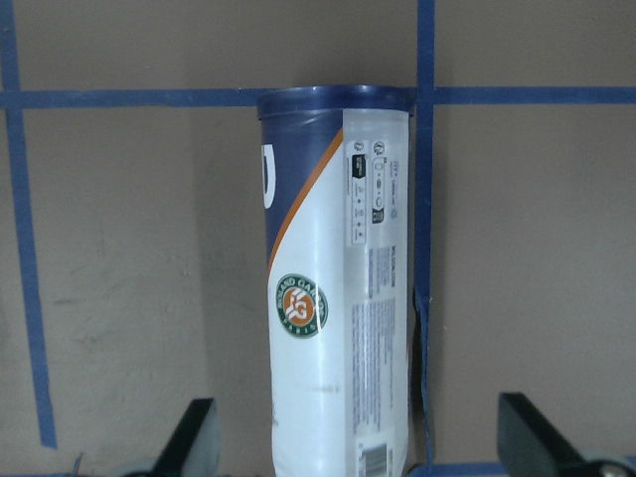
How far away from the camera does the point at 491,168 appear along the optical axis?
27.3 centimetres

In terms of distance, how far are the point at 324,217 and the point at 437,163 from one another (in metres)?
0.102

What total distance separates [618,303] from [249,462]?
25.6cm

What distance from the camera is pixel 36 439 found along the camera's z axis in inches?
11.51

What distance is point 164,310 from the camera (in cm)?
28.2

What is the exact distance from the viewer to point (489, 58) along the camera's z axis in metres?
0.263

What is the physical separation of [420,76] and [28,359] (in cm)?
29.2

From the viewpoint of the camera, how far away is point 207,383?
11.41 inches

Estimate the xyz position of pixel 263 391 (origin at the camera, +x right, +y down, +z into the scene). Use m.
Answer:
(-0.035, 0.095, 0.292)

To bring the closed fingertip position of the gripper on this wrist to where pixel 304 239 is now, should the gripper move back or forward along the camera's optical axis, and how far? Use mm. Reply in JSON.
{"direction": "forward", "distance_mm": 48}

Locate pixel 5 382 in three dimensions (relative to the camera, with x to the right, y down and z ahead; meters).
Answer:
(-0.196, 0.088, 0.286)

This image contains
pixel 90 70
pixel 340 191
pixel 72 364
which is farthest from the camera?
pixel 72 364

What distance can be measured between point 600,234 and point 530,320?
68 millimetres

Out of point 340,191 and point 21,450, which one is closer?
point 340,191

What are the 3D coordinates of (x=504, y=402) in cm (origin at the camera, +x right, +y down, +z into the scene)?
(5.7, 5.0, 14.1)

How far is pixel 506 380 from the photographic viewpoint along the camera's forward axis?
29.5 cm

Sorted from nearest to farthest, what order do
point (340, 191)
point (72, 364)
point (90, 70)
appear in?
point (340, 191), point (90, 70), point (72, 364)

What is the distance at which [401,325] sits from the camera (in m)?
0.228

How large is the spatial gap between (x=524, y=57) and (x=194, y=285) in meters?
0.235

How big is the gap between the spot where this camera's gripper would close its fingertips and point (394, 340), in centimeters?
6.9

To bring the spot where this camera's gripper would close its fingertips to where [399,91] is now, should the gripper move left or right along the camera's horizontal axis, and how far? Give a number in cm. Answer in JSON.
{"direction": "right", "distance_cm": 2.4}

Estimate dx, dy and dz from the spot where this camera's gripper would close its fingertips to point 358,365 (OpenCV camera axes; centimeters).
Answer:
(0.6, 0.1, 5.6)

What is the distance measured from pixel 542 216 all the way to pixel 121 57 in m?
0.261

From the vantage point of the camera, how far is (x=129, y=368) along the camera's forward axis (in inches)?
11.29

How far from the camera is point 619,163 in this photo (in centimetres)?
27.4

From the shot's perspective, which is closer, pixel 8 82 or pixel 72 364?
pixel 8 82

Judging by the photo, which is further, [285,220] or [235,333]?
[235,333]
